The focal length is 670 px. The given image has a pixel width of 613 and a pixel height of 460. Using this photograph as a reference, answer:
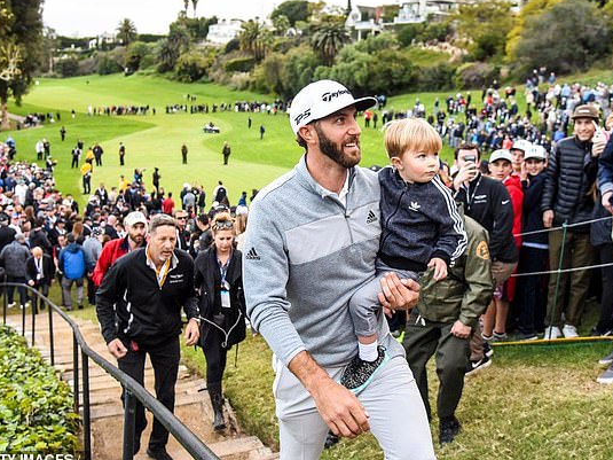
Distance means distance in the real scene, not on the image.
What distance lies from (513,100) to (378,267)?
152 feet

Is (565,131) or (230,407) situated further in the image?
(565,131)

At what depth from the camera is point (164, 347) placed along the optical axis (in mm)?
5873

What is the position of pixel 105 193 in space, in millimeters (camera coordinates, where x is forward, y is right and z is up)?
(29718, -8859, 1621)

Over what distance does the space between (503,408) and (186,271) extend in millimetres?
2933

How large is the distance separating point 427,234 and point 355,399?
0.91 meters

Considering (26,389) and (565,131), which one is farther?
(565,131)

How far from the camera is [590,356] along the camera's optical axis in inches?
245

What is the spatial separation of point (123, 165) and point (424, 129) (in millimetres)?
41100

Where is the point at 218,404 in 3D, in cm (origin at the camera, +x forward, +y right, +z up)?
(639, -84, -166)

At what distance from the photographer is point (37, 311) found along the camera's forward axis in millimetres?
14727

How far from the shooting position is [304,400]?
3.30 metres

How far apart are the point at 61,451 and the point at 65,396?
123cm

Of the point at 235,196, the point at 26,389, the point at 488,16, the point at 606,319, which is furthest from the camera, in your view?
the point at 488,16

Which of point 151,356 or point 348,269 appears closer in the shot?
point 348,269

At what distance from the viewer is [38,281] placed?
15.6 m

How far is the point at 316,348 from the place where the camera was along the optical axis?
326cm

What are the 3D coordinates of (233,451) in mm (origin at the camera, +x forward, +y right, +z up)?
(5659, -617, -1862)

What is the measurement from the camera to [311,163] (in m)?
3.22

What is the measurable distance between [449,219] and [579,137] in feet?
14.5

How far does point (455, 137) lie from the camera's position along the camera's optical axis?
39736 millimetres

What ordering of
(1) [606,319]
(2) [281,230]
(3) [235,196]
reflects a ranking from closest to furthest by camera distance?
(2) [281,230], (1) [606,319], (3) [235,196]

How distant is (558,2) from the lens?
62.5 metres
